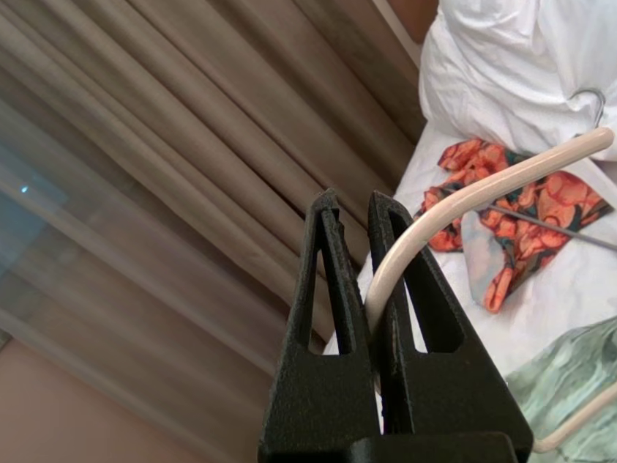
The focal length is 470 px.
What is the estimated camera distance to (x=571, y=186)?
2.490ft

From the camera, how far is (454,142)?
1129mm

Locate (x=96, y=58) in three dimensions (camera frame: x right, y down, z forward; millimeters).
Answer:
(-604, -494, 1338)

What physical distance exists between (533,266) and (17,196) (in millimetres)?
1305

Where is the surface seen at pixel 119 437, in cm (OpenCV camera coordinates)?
(-55.0, 60.0, 137.5)

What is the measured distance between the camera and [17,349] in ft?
4.188

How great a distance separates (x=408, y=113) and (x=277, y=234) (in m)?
0.813

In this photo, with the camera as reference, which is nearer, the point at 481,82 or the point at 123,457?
the point at 481,82

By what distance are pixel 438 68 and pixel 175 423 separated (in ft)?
4.139

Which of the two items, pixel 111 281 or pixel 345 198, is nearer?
pixel 111 281

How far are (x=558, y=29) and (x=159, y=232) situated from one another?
3.954 ft

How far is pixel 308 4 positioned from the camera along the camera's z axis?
1842 mm

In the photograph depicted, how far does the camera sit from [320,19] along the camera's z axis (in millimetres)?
1863

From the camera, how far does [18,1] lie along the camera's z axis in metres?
1.271

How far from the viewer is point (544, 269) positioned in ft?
2.454

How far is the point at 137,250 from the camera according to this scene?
1.454 metres

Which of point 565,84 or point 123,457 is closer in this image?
point 565,84
